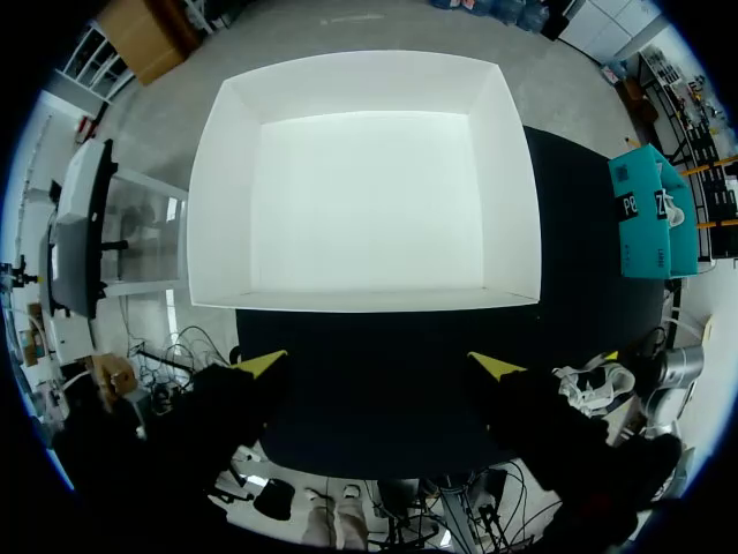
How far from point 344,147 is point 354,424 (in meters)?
0.457

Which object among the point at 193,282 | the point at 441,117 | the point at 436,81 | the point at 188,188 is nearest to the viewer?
the point at 193,282

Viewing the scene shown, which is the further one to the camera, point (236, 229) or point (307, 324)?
point (307, 324)

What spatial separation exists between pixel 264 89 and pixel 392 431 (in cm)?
59.5

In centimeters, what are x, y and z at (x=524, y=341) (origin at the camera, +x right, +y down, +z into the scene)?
(25.9, 12.0, 35.1)

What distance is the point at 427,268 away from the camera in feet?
1.143

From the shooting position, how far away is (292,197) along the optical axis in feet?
1.140

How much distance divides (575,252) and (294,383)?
565 mm

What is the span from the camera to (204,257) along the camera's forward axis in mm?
239

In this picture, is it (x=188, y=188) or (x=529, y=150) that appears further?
(x=188, y=188)

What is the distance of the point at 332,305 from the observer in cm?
24.1

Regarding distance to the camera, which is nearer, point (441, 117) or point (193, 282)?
point (193, 282)

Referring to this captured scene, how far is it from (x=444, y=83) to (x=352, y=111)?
158mm

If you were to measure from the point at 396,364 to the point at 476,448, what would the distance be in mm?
269

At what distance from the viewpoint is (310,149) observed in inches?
13.58

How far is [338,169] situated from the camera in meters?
0.345

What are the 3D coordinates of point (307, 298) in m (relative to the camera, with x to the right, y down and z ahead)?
(-0.082, 0.033, 0.291)

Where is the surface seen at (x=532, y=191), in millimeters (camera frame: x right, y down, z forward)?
(167, -85, 208)

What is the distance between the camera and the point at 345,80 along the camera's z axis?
0.891ft

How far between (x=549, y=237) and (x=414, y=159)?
0.892 feet

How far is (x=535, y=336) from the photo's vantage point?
0.351 meters

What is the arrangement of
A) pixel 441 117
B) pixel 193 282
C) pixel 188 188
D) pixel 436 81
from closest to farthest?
pixel 193 282 → pixel 436 81 → pixel 441 117 → pixel 188 188

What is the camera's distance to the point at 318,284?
0.351m
